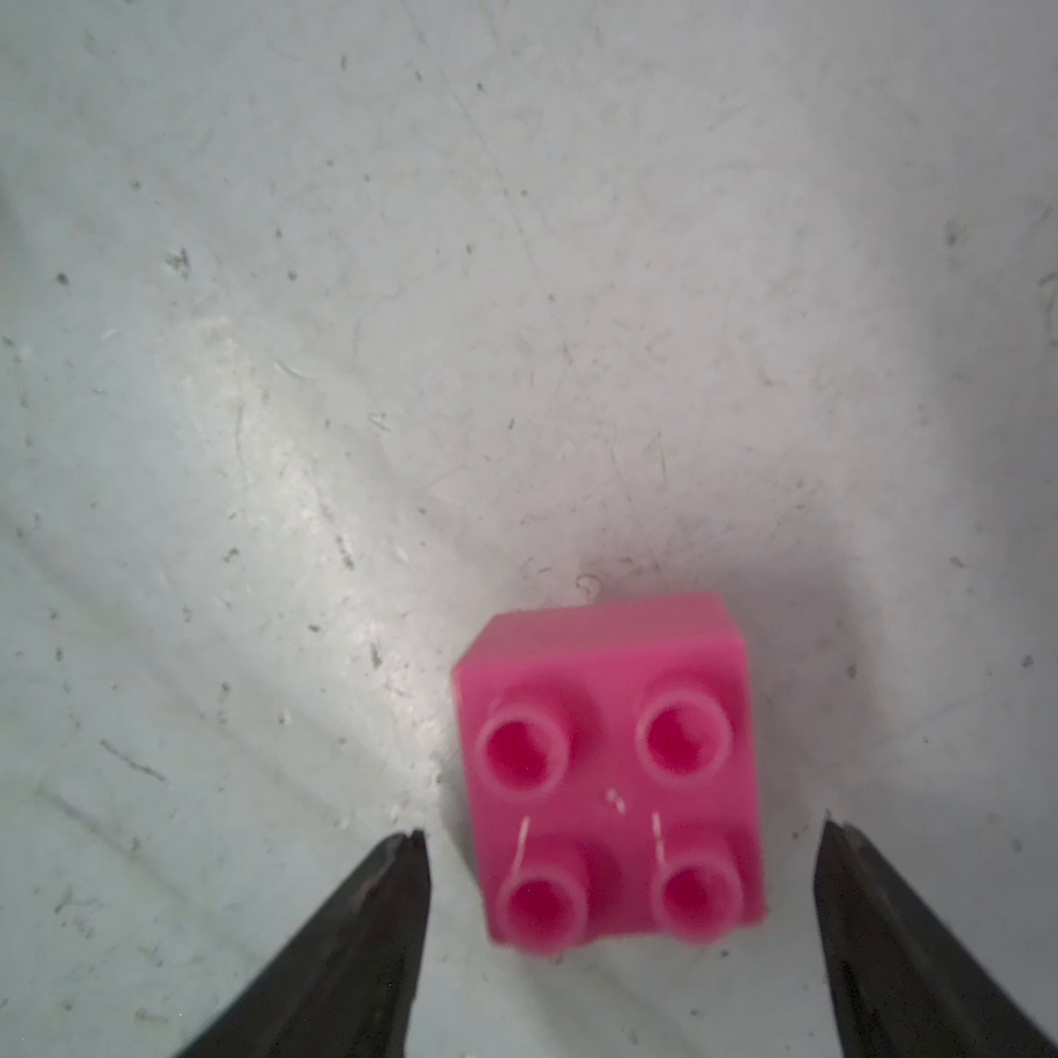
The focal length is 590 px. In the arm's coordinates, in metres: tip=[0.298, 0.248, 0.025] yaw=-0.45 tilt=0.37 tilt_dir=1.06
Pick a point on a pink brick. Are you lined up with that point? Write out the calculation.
Pink brick: at (610, 778)
Spot straight below the gripper: (618, 827)
Offset right in the image ≈ -0.002 m
Offset up in the image ≈ 0.023 m
Image right, in the arm's axes = (cos(yaw), sin(yaw)) = (cos(-0.45), sin(-0.45)) = (0.900, -0.435)
Image up, in the arm's axes = (-sin(yaw), cos(yaw)) = (0.435, 0.900)
Move = offset right · image right + offset up · image up = -0.002 · (0.900, -0.435) + 0.023 · (0.435, 0.900) = (0.008, 0.022) m
New position = tip + move = (0.298, 0.248) + (0.008, 0.022) = (0.306, 0.270) m
Distance to move = √(0.008² + 0.022²) = 0.023 m
Lined up (within 0.02 m)? 0.023 ≥ 0.02, so no
